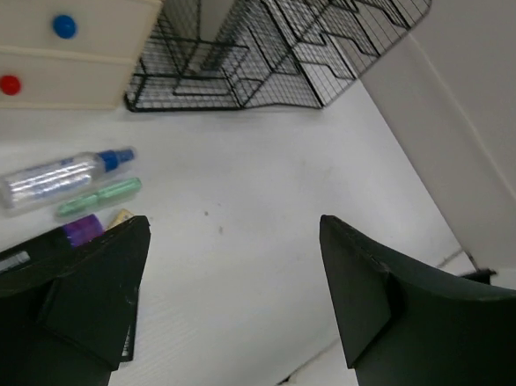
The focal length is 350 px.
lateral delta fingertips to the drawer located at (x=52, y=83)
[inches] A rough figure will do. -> Best guess: 7 inches left.
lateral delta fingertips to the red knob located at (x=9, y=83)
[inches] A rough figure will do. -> Best guess: 8 inches left.
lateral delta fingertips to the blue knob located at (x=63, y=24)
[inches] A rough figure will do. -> Best guess: 6 inches left.
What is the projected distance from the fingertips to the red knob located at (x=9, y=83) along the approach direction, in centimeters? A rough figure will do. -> 19 centimeters along the approach axis.
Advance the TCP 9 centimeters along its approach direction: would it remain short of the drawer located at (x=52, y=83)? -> Yep.
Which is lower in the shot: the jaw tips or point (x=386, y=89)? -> The jaw tips are lower in the shot.
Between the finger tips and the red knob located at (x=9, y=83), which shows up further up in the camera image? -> In the camera image, the red knob located at (x=9, y=83) appears further up.
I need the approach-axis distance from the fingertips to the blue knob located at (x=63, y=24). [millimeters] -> 205 millimeters ahead.
